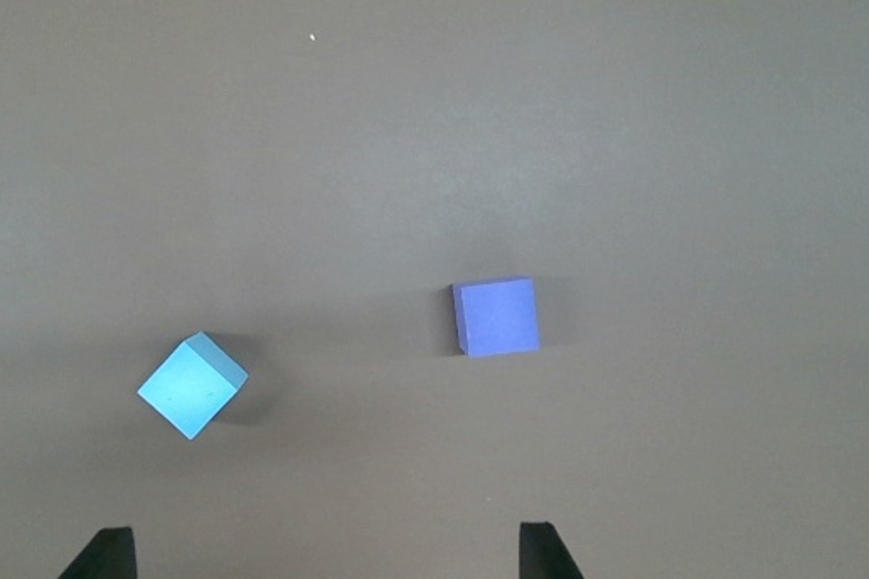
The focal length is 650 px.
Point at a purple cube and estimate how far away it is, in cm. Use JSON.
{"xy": [495, 308], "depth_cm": 53.4}
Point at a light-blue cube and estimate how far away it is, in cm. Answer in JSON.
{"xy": [196, 379], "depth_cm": 54.0}
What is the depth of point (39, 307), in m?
0.594
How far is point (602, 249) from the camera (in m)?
0.594
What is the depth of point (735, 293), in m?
0.598
